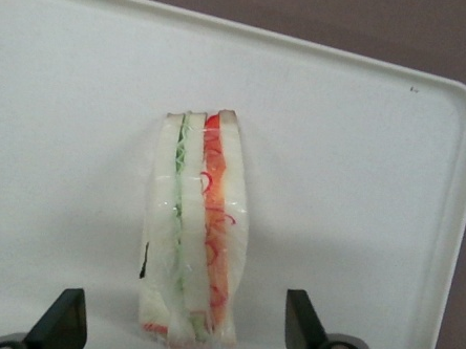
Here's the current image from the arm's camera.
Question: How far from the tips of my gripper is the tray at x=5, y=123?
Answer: 17.5 cm.

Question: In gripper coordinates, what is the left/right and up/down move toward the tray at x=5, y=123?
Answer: Left 12.2 cm; up 6.6 cm.

